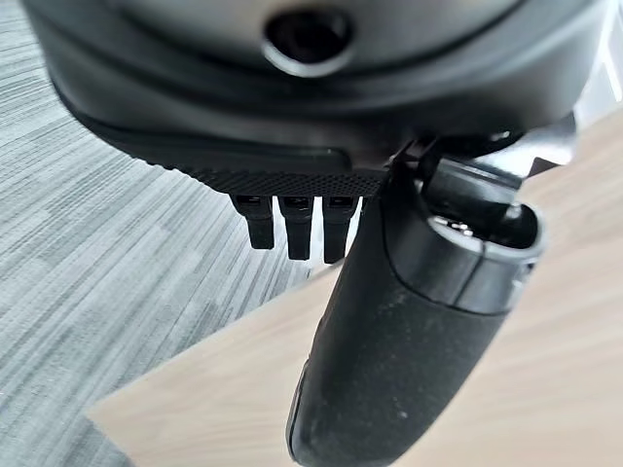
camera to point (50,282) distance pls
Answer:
about 70.6cm
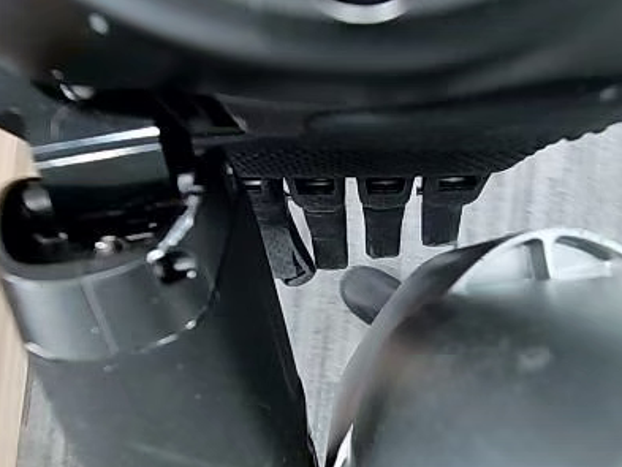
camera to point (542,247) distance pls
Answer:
about 9.1cm
